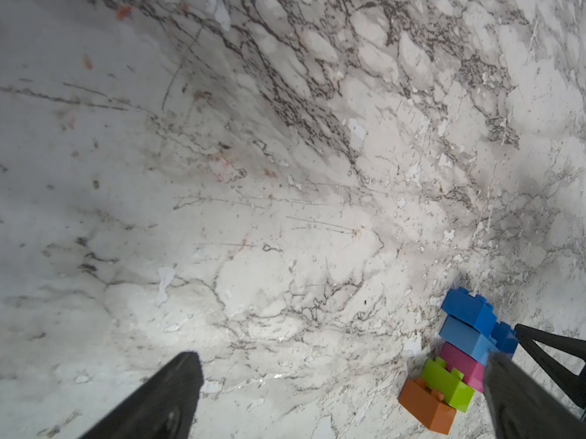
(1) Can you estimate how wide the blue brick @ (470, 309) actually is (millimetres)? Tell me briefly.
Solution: A gripper closing on the blue brick @ (470, 309) needs an opening of about 25 mm.
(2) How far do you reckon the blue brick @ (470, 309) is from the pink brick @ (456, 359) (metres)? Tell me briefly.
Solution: From the blue brick @ (470, 309) to the pink brick @ (456, 359) it is 0.043 m.
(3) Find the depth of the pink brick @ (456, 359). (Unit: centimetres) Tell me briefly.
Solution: The pink brick @ (456, 359) has a depth from the camera of 24.5 cm.
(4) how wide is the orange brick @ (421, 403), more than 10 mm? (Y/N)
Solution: Y
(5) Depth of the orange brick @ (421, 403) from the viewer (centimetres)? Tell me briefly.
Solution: The camera sees the orange brick @ (421, 403) at a depth of 22.8 cm.
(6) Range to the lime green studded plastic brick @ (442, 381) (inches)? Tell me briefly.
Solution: The distance between the lens and the lime green studded plastic brick @ (442, 381) is 9.3 in.
